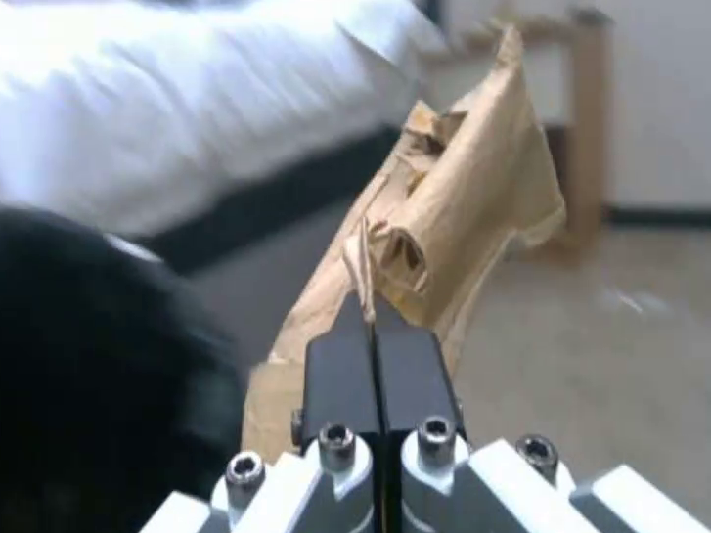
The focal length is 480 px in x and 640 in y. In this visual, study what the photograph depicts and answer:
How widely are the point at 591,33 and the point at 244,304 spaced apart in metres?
0.960

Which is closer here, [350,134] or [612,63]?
[350,134]

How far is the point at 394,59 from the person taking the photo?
1.127m

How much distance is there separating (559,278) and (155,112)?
0.948m

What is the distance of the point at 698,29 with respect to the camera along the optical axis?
1227 mm

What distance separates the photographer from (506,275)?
1252 millimetres

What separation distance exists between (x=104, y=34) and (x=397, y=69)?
2.280 feet

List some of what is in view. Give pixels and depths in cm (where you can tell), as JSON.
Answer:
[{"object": "tan wrapper", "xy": [458, 183]}, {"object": "bin", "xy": [26, 390], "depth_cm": 25.8}]

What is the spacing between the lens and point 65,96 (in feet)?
2.149

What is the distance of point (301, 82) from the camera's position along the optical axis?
1.010m

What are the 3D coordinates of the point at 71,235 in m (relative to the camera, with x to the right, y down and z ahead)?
(-0.155, -0.013, 0.253)

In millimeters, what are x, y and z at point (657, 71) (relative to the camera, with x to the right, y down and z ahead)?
(787, -381, 1292)

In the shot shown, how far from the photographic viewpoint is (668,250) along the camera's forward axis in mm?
1234

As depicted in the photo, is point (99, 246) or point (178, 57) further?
point (178, 57)

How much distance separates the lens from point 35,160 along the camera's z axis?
61.5 centimetres

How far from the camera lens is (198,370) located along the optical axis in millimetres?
240

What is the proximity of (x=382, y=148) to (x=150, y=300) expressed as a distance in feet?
3.610

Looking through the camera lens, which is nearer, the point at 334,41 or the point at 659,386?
the point at 659,386
